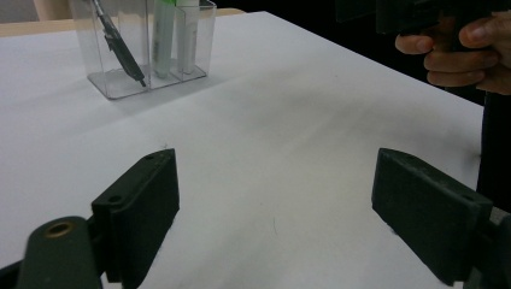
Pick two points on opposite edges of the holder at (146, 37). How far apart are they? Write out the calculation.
Physical size ≈ 13.0 cm
Opposite edges: (81, 49), (210, 49)
Size in pixels = 210 − 81 = 129 px
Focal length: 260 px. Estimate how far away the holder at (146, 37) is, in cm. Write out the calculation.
Depth = focal length × physical size / size in pixels = 260 × 13.0 / 129 = 26.2 cm
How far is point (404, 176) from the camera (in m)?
0.08
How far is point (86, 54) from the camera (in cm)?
25.2
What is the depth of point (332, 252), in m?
0.18
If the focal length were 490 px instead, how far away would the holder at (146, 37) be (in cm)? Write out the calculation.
Depth = focal length × physical size / size in pixels = 490 × 13.0 / 129 = 49.4 cm
